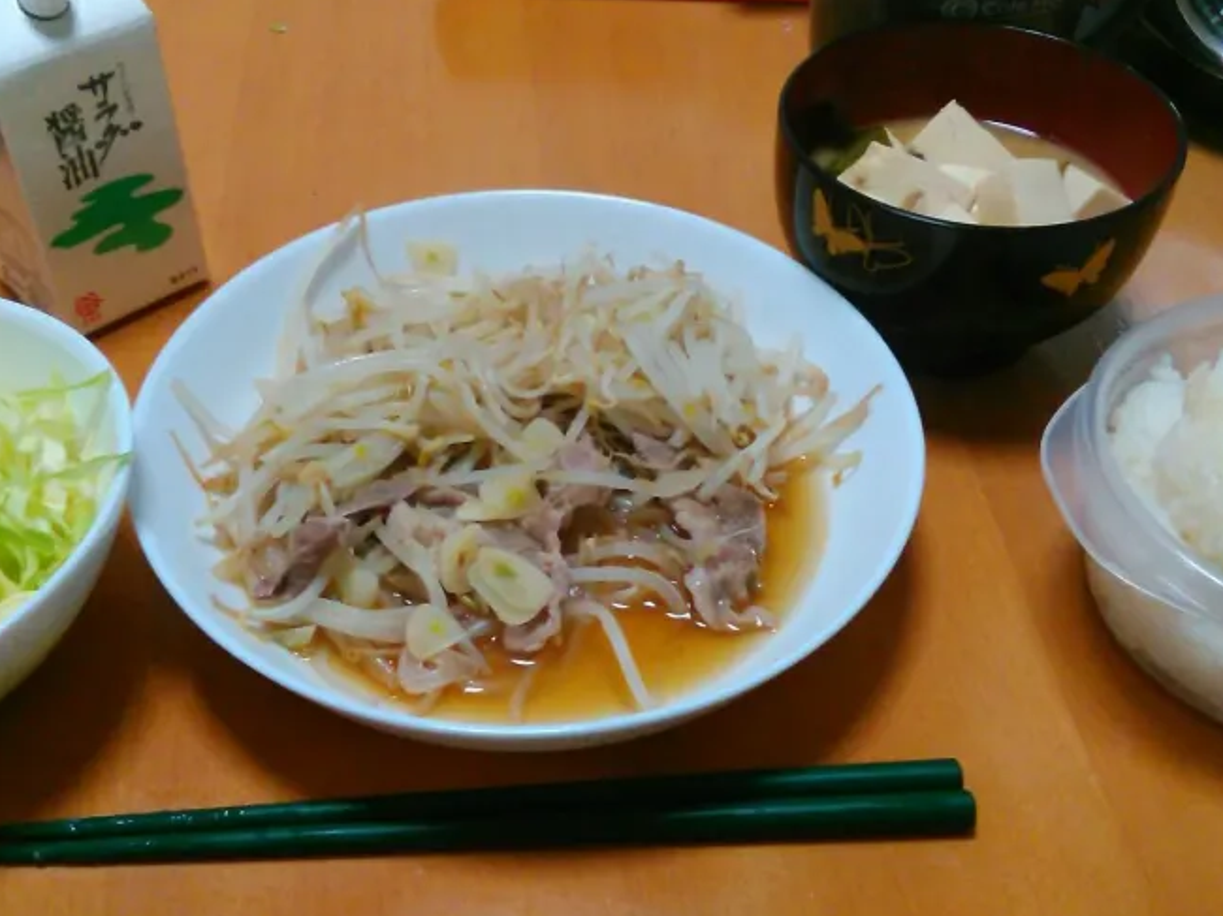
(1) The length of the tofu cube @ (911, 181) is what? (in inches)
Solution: 1.2 inches.
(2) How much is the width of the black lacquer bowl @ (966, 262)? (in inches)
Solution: 4.3 inches.
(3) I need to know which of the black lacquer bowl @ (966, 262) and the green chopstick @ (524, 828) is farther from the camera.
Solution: The black lacquer bowl.
